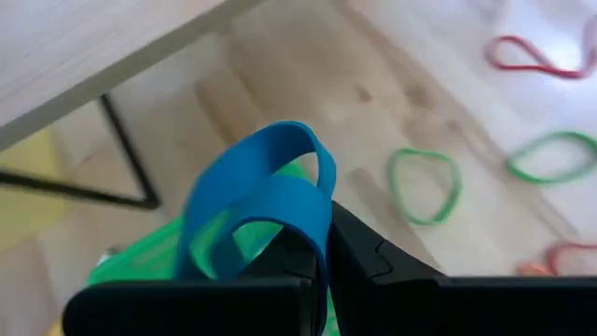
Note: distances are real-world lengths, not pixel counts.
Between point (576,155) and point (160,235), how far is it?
Roughly 12.6 in in a straight line.
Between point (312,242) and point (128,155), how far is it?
Roughly 10.1 in in a straight line.
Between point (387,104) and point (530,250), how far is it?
Roughly 6.2 in in a straight line.
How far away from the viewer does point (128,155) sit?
It's roughly 10.8 in from the lens.
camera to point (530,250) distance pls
The camera is 8.9 in from point (530,250).
